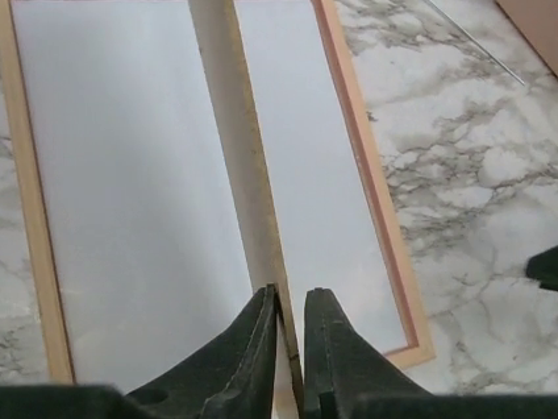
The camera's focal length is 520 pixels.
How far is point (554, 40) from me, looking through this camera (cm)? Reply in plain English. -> Point (554, 40) sits about 63.7 cm away.
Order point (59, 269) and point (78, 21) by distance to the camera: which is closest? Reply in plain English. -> The closer one is point (59, 269).
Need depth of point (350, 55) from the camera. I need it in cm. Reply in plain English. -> Roughly 58.9 cm from the viewpoint.
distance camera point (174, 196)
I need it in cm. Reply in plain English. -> 48.9 cm, roughly.
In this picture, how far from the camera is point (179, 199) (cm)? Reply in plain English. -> Its depth is about 49.0 cm.
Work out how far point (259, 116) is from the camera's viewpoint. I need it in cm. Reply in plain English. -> About 53.7 cm from the camera.
